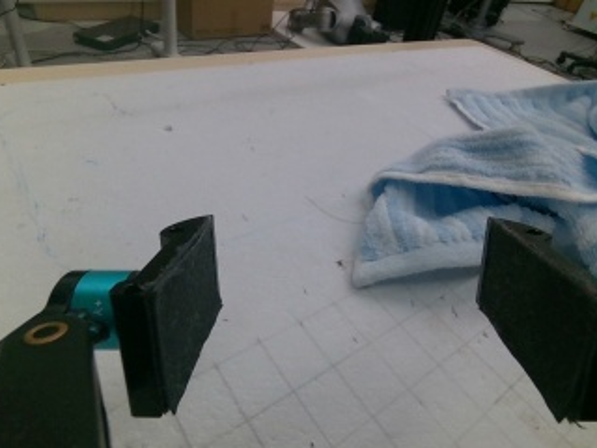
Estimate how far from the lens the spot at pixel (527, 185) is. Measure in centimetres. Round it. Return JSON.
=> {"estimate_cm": 21}
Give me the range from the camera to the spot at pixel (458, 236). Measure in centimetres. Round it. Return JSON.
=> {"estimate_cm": 20}
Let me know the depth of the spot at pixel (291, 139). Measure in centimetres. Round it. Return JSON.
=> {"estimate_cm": 29}
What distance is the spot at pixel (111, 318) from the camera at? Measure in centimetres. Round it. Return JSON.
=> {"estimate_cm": 7}
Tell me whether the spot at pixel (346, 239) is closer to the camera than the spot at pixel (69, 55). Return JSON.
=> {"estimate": true}
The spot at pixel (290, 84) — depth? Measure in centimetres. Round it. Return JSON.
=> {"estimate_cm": 37}
